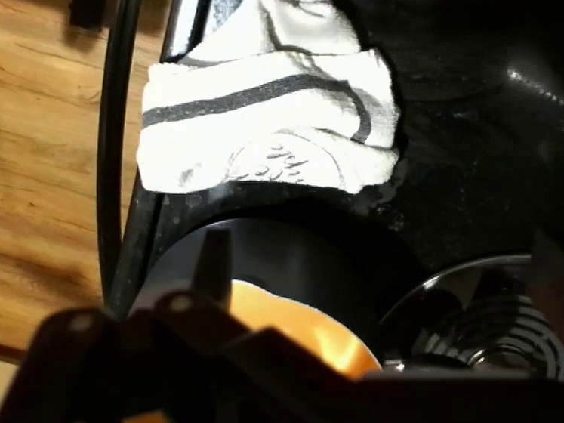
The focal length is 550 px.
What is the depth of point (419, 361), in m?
0.545
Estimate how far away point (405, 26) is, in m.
0.433
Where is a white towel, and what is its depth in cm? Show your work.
Pixel: (269, 109)
Opposite edges: (146, 86), (390, 86)
Apparent size = 390 − 146 = 244 px
Physical size ≈ 18.7 cm
Distance = focal length × physical size ÷ apparent size = 550 × 18.7 ÷ 244 = 42.2 cm
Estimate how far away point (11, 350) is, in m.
1.786
